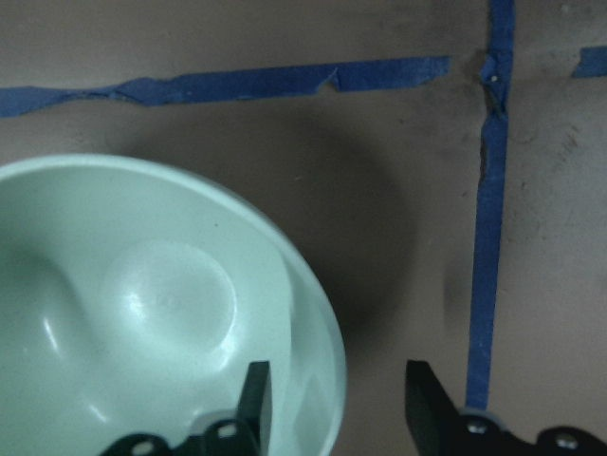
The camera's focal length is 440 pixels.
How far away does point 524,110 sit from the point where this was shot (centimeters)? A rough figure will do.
16

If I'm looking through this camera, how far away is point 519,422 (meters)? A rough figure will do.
0.20

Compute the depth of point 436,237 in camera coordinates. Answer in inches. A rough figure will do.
7

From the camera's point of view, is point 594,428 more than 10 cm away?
yes

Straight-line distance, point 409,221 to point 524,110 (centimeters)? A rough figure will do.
6

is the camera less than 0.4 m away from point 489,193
yes

